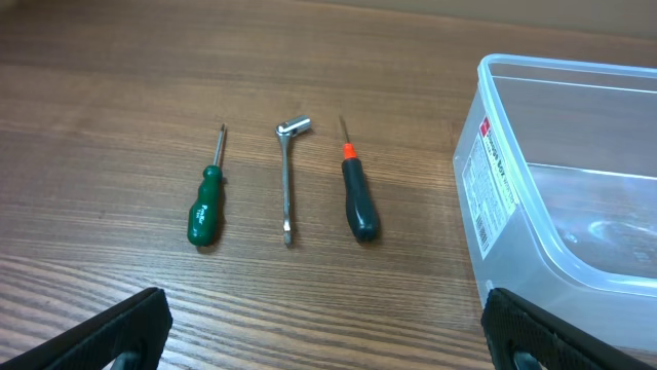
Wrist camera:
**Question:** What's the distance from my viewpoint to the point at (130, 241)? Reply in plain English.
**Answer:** The point at (130, 241) has a depth from the camera of 24.2 centimetres.

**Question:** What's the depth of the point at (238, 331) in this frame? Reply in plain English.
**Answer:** Looking through the camera, the point at (238, 331) is about 20.6 centimetres away.

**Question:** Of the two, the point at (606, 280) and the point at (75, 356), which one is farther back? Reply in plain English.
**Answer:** Comparing the point at (606, 280) with the point at (75, 356), the object at greater depth is the point at (606, 280).

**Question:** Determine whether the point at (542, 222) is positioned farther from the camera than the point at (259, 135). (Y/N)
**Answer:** N

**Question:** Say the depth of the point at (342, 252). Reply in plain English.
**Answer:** The picture puts the point at (342, 252) at a depth of 24.5 centimetres.

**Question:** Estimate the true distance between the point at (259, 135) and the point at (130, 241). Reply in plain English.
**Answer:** A string stretched from the point at (259, 135) to the point at (130, 241) would measure 14.4 centimetres.

